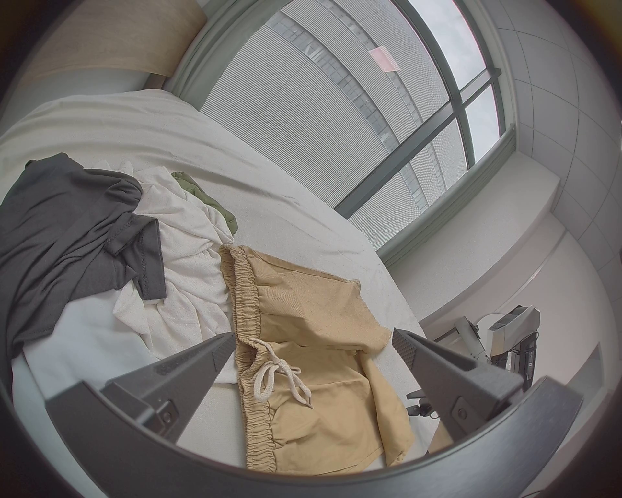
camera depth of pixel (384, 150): 1.23 m
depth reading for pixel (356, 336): 0.32 m
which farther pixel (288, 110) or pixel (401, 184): pixel (401, 184)
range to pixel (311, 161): 1.16 m
